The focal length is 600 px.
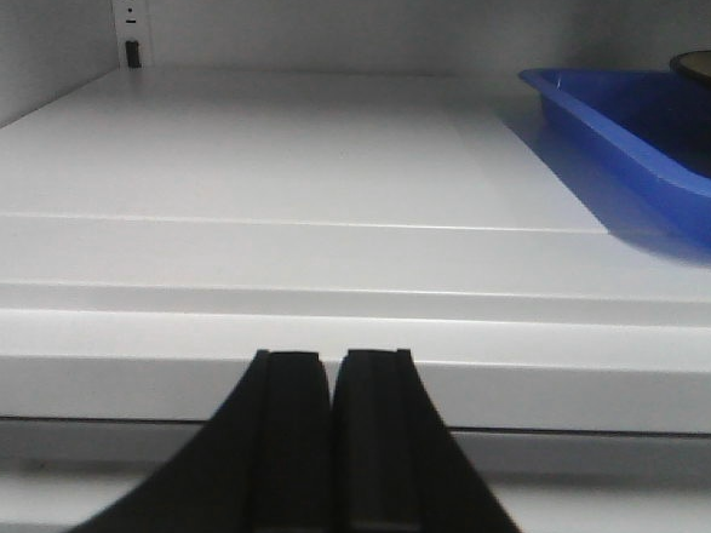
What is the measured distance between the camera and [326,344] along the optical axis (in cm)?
19.2

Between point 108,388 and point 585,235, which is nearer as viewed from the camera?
point 108,388

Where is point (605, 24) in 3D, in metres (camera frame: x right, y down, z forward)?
(0.241, -0.234, 0.582)

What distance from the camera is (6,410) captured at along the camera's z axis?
7.55 inches

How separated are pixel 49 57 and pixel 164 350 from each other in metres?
0.353

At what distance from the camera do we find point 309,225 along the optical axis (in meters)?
0.254

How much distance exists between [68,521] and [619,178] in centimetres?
28.3

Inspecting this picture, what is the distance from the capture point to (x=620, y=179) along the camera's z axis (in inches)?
11.54

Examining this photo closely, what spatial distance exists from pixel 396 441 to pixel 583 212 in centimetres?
21.7

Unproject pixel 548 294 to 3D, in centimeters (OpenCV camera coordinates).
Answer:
(6.6, 1.0, 21.0)

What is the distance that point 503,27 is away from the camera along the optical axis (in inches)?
22.82

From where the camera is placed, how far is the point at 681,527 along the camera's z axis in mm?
247

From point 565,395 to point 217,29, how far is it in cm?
50.5

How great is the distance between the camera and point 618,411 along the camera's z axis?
19.6 centimetres

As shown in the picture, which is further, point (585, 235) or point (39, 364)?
point (585, 235)

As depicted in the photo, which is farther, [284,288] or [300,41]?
[300,41]

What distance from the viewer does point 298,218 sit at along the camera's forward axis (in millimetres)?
261
